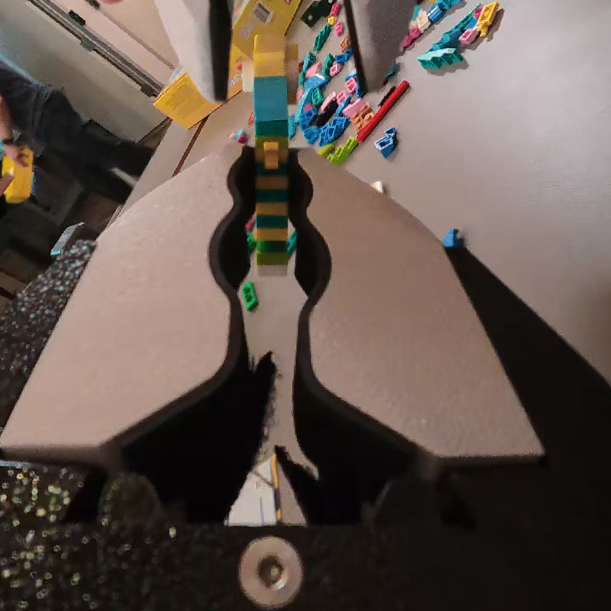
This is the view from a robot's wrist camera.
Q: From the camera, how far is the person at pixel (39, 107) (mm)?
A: I'd estimate 2174 mm.
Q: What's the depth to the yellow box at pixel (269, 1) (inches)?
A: The camera is 23.0 in from the yellow box at pixel (269, 1).
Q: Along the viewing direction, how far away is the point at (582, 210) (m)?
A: About 0.197 m.
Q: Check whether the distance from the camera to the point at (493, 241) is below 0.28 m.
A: yes
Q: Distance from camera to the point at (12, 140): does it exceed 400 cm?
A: no
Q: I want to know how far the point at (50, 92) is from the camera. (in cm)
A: 222.7 cm from the camera.
